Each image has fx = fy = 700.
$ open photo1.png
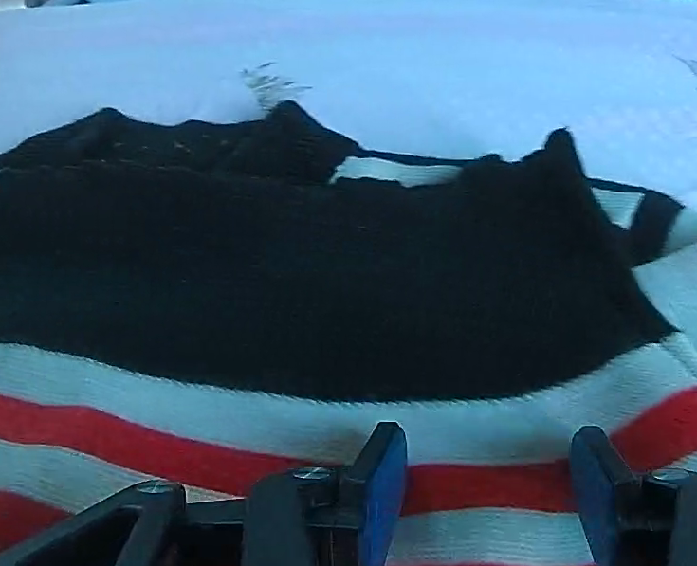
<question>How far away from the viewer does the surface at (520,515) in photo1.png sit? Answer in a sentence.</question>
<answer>The depth is 146 millimeters.</answer>
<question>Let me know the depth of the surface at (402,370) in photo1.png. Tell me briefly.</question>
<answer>Close to 185 millimeters.</answer>
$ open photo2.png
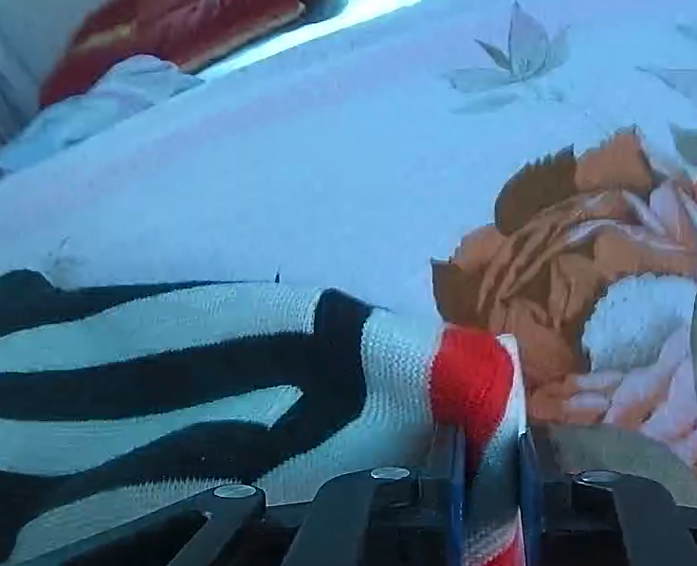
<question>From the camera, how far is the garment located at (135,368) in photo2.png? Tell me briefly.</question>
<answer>Close to 192 millimeters.</answer>
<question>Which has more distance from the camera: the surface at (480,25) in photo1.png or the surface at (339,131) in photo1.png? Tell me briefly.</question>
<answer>The surface at (480,25) in photo1.png, by depth.</answer>
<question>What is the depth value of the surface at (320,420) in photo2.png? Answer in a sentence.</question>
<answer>The camera is 156 millimeters from the surface at (320,420) in photo2.png.</answer>
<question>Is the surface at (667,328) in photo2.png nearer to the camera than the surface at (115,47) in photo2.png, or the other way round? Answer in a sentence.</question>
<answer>I'd say the surface at (667,328) in photo2.png.</answer>
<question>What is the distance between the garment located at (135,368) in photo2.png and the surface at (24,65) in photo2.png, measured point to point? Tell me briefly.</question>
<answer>Straight line: 1900 millimeters.</answer>
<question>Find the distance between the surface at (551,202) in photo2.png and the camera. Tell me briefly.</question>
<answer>Estimated at 223 millimeters.</answer>
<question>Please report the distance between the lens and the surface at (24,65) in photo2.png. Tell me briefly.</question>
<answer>Depth: 1765 millimeters.</answer>
